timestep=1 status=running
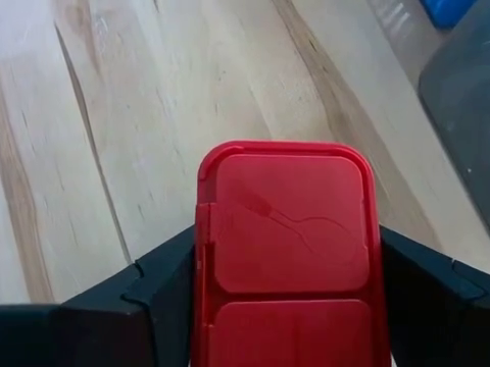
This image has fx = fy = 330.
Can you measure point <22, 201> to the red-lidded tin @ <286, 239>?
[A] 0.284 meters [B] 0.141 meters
[B] 0.141 meters
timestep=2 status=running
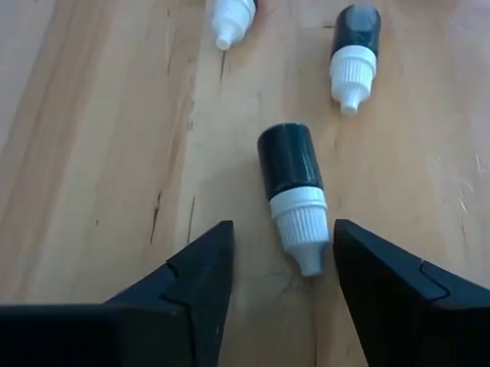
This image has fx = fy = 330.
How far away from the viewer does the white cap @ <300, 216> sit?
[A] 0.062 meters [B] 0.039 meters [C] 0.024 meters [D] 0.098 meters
[D] 0.098 meters
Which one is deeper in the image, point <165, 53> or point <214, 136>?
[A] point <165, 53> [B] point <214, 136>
[A] point <165, 53>
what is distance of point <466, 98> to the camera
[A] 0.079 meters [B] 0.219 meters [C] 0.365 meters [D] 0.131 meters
[D] 0.131 meters
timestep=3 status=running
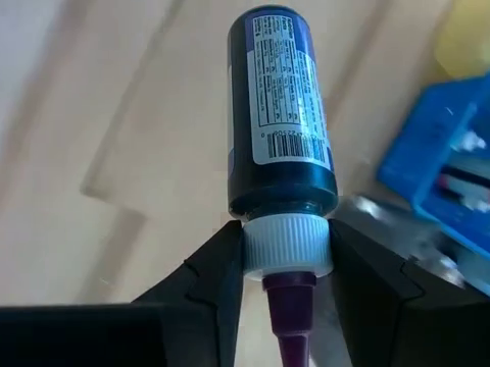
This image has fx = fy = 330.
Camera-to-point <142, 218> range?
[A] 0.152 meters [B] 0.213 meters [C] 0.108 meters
[B] 0.213 meters
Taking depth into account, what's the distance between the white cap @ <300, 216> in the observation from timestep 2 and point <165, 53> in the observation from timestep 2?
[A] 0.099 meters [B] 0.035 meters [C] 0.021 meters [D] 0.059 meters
[A] 0.099 meters
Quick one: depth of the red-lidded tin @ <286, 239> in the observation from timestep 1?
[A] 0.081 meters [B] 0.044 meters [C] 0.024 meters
[A] 0.081 meters
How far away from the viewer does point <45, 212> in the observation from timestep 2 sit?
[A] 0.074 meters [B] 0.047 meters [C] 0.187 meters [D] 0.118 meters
[D] 0.118 meters
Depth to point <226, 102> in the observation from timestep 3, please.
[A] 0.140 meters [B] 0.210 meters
[B] 0.210 meters
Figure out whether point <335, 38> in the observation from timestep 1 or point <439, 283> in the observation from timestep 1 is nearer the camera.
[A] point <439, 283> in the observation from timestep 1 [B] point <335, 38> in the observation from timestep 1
[A] point <439, 283> in the observation from timestep 1
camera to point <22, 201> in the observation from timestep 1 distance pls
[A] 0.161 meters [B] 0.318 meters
[A] 0.161 meters
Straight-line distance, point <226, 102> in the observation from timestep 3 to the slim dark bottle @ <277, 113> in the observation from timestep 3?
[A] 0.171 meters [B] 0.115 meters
[B] 0.115 meters
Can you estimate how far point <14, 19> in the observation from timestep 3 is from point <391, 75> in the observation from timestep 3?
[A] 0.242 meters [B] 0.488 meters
[A] 0.242 meters
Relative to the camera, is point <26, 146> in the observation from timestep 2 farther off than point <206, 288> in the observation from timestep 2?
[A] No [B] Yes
[B] Yes
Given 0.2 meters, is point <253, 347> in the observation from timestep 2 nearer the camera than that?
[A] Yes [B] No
[A] Yes
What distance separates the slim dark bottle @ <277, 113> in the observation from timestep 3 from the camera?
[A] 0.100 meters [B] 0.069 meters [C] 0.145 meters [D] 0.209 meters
[A] 0.100 meters
